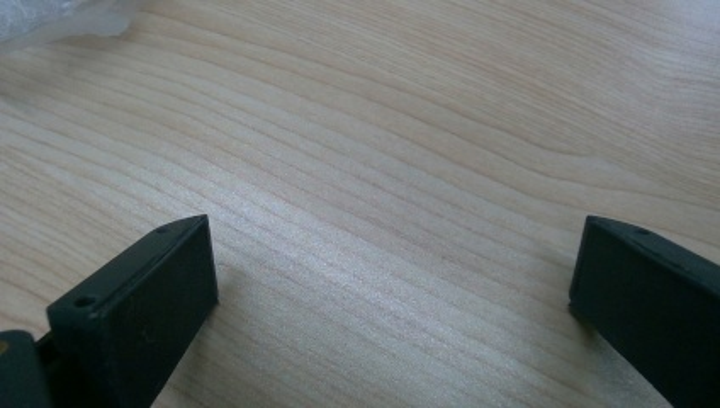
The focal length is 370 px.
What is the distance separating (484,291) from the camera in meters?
0.107

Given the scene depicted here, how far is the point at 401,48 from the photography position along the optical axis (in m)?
0.149

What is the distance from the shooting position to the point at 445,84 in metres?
0.141

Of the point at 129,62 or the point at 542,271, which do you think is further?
the point at 129,62

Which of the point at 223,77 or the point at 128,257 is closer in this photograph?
the point at 128,257

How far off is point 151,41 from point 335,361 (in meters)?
0.144

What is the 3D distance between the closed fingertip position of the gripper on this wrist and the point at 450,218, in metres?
0.021

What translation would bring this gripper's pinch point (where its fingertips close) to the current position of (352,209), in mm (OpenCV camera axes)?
(-11, -5, 6)

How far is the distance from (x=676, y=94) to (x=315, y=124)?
136 mm

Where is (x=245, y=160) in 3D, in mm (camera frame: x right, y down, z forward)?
(-39, -15, 126)

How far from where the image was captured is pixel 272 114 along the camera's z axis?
0.134m

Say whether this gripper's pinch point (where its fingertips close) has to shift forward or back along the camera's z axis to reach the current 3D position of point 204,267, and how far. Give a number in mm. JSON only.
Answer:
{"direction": "back", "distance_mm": 32}

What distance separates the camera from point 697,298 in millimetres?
58

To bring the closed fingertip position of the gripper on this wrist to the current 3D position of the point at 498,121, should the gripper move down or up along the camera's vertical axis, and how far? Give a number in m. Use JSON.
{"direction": "up", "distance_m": 0.036}

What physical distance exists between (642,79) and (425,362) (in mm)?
136

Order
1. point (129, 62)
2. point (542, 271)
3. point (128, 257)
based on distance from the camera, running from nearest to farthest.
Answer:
point (128, 257) → point (542, 271) → point (129, 62)

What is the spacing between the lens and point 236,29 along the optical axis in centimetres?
15.4

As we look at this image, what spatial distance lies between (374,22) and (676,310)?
14.1cm

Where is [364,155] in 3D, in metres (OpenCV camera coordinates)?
(0.002, -0.016, 0.127)

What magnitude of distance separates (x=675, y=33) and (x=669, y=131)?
5.3 centimetres

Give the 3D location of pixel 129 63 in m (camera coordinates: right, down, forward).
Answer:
(-0.091, -0.056, 0.146)

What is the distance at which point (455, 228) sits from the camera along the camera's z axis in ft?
0.379

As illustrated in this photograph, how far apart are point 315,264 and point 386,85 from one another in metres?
0.073

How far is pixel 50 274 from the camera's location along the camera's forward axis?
10.9cm

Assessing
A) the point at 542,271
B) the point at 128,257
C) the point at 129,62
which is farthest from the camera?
the point at 129,62

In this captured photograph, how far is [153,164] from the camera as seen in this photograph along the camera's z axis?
12.5 centimetres
